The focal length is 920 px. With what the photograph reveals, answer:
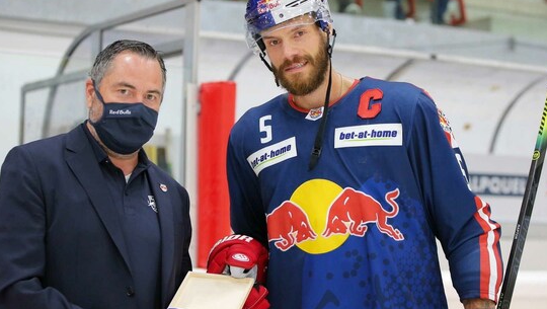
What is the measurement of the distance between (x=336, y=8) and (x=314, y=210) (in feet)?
22.5

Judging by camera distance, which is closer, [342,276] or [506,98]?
[342,276]

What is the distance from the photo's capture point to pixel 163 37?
431 centimetres

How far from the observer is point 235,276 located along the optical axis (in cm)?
210

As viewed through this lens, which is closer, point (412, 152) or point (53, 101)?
point (412, 152)

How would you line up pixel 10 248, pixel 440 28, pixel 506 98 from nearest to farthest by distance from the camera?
1. pixel 10 248
2. pixel 506 98
3. pixel 440 28

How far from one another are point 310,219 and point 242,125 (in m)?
0.32

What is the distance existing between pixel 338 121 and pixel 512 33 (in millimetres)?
7603

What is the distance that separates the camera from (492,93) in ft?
20.8

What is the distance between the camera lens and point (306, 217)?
207cm

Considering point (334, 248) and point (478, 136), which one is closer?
point (334, 248)

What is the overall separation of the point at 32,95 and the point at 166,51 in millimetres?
747

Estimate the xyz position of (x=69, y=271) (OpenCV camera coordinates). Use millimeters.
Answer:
(-416, 237, 1881)

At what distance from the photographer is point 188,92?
414 cm

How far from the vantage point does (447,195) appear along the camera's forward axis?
6.57ft

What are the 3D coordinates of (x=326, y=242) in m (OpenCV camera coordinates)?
(0.12, 0.20, 2.05)

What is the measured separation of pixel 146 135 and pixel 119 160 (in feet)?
0.30

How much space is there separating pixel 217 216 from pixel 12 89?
3.92 ft

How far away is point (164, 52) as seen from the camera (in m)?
4.32

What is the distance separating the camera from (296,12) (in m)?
2.10

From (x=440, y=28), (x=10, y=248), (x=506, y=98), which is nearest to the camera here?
(x=10, y=248)

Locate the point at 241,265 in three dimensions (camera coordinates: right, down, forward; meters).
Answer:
(-0.07, 0.25, 2.09)

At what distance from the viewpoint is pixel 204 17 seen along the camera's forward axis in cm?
687
